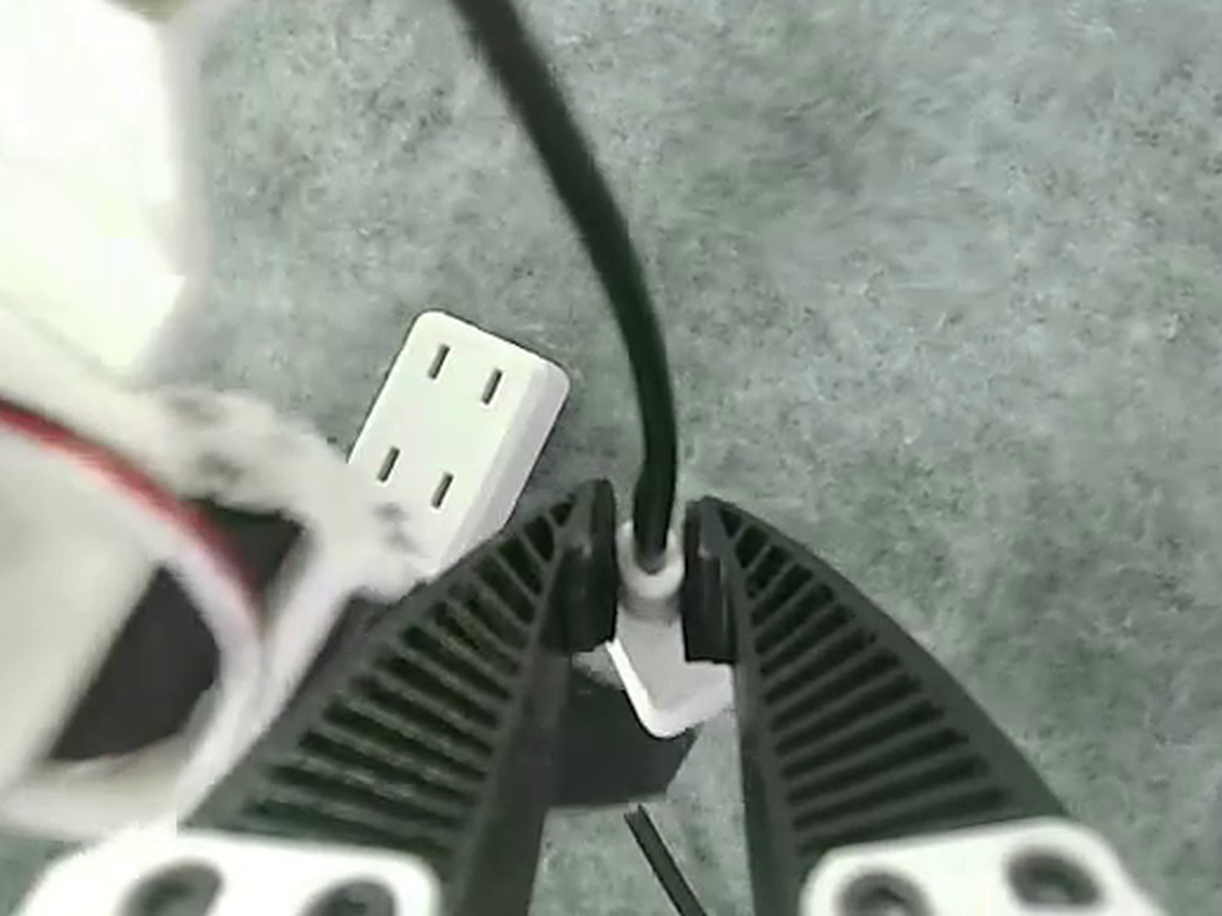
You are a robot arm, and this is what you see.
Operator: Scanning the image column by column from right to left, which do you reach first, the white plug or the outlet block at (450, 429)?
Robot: the white plug
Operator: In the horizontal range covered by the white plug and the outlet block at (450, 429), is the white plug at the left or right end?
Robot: right
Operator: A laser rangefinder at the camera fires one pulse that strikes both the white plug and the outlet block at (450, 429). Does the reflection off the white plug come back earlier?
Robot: yes
